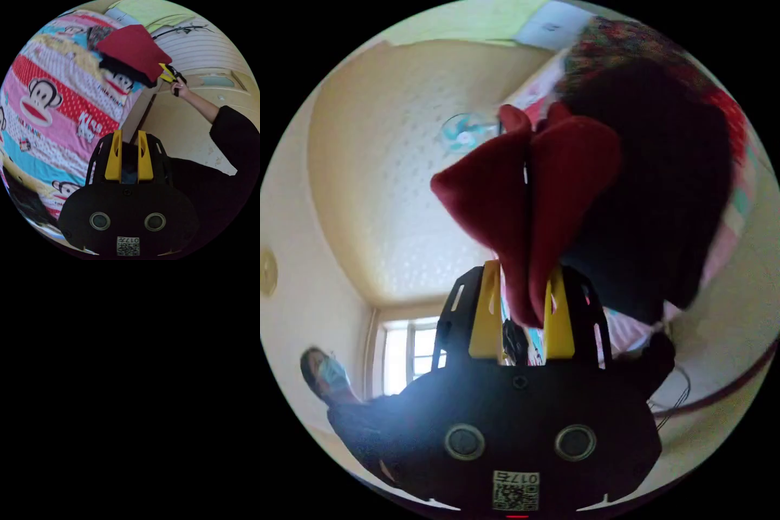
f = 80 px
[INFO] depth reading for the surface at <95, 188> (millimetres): 46
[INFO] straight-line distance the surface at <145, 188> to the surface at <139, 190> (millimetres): 5
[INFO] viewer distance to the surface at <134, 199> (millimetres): 42
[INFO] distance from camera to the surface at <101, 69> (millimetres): 223
